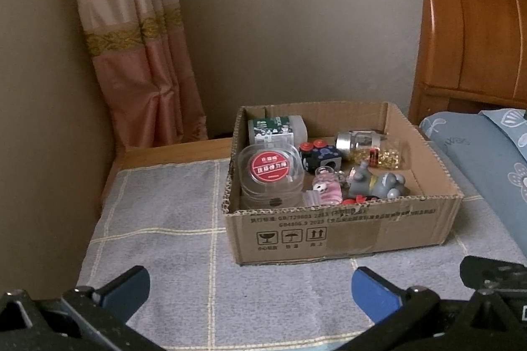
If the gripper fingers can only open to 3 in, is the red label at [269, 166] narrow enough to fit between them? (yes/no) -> Yes
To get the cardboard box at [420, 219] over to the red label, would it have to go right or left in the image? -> Left
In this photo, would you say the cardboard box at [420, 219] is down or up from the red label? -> Down
